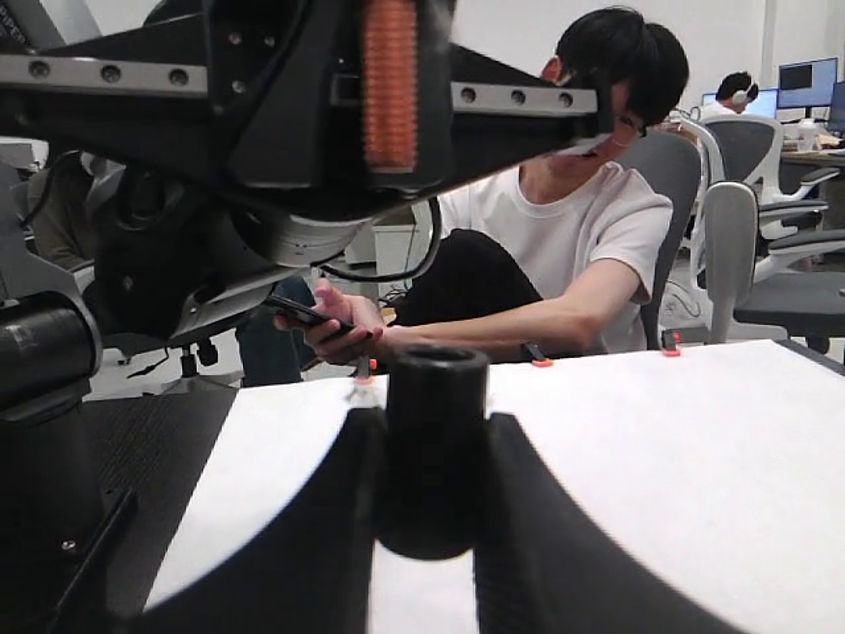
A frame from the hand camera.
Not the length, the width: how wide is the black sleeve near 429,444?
about 15 millimeters
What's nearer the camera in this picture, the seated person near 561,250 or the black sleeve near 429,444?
the black sleeve
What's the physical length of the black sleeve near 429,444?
about 33 millimeters
